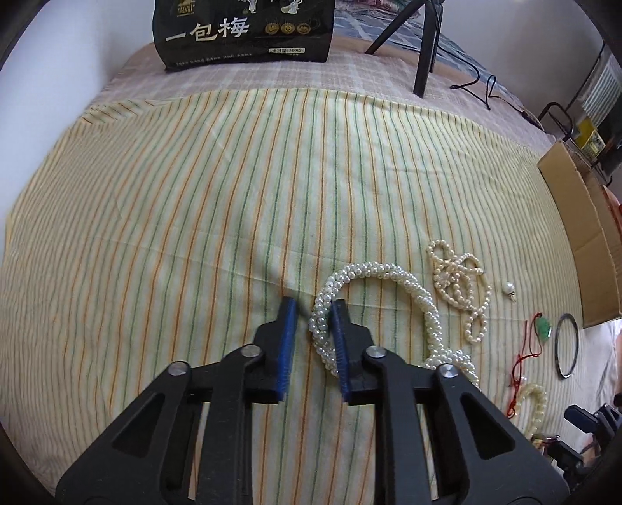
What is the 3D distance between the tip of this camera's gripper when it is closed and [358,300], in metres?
0.027

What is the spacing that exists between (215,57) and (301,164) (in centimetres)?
22.4

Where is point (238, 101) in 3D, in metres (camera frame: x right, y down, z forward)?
(-0.066, -0.128, 0.179)

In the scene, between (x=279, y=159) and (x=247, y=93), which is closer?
(x=279, y=159)

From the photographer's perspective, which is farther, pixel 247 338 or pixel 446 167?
pixel 446 167

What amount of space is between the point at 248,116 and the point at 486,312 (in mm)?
229

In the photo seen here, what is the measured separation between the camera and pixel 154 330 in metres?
0.100

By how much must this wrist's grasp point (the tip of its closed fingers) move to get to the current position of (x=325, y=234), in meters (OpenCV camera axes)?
(0.008, -0.041, 0.003)

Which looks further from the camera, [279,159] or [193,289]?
[279,159]

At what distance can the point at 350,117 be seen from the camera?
0.603 feet

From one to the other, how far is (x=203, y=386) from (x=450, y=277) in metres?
0.140

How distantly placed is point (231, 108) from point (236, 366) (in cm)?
19.6

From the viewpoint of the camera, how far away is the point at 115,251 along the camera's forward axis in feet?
0.367

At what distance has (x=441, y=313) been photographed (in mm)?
121

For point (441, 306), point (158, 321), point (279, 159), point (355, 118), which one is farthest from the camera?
point (355, 118)

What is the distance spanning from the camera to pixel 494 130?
0.233m

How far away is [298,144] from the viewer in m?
0.161

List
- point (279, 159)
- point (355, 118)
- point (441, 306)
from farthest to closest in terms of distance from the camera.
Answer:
point (355, 118) > point (279, 159) > point (441, 306)

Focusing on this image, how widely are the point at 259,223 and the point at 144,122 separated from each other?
165 mm

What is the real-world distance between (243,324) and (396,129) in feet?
0.633

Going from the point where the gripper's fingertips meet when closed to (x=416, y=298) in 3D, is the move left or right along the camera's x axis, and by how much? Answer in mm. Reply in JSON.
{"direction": "right", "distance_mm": 57}

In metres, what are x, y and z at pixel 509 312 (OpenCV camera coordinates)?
(0.142, 0.048, 0.124)

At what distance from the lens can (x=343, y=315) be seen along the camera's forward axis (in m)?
0.102

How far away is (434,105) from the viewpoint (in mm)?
228

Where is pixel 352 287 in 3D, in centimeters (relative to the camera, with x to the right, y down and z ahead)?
(2.1, 2.2, 12.3)

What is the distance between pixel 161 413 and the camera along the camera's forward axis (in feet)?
0.142

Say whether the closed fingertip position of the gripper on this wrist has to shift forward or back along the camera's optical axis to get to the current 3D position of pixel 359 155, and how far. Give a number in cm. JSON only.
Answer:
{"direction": "forward", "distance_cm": 3.3}
